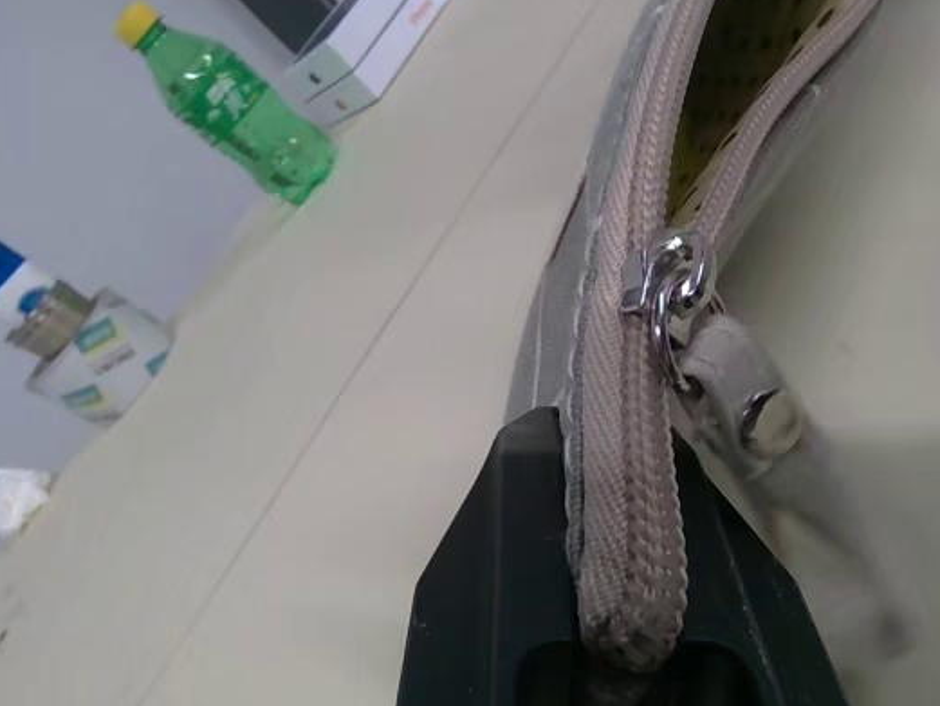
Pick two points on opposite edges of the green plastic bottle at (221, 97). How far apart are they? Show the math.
Actual span ≈ 5.6 cm
Endpoints: (194, 129), (249, 67)
Apparent span = √((249 - 194)² + (129 - 67)²) = 83 px
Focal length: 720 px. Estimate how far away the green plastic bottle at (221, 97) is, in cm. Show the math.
Distance from the camera = focal length × actual span / apparent span = 720 × 5.6 / 83 = 48.6 cm
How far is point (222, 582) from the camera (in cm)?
27.1
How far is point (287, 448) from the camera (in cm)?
30.1
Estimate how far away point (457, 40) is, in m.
0.494
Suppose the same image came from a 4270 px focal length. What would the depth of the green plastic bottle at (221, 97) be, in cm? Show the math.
Distance from the camera = focal length × actual span / apparent span = 4270 × 5.6 / 83 = 288.1 cm
